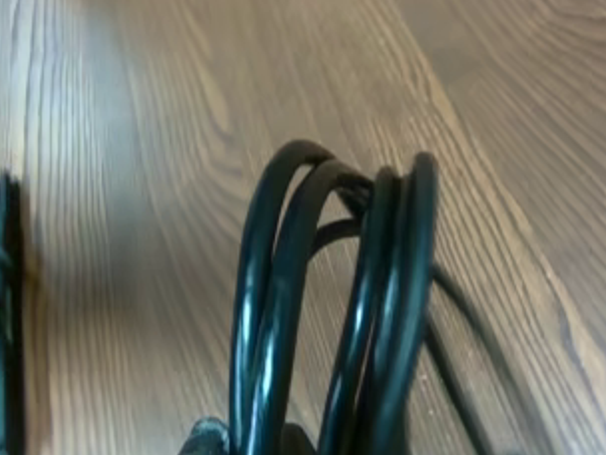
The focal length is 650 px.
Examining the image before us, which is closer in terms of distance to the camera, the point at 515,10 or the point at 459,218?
the point at 459,218

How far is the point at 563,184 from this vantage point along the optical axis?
1.364ft

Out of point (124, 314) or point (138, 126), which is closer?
point (124, 314)

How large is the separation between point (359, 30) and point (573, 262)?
10.24 inches

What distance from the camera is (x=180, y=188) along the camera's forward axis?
1.681ft

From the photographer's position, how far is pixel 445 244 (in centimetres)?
42.1

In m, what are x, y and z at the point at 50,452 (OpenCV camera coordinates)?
(-0.171, 0.152, 0.432)

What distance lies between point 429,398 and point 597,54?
10.43 inches

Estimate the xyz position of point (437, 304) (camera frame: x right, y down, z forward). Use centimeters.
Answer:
(8.2, 4.7, 40.3)

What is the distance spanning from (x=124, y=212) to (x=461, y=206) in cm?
26.4

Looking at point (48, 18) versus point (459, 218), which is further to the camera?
point (48, 18)

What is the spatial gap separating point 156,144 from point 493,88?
27.3 centimetres

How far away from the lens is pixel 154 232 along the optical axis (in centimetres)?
49.9

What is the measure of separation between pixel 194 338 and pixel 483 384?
0.19m

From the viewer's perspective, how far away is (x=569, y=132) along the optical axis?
1.419 feet

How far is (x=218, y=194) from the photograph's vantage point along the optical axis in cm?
49.8

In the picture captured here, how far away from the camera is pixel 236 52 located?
572mm

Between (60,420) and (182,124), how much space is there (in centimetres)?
25.4

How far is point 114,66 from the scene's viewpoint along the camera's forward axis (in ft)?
2.03

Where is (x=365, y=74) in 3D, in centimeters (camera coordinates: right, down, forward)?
(4.9, -12.0, 51.1)

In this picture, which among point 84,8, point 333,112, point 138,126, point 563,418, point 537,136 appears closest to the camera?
point 563,418

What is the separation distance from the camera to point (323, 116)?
1.650 ft

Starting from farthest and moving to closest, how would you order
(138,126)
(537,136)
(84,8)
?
(84,8)
(138,126)
(537,136)
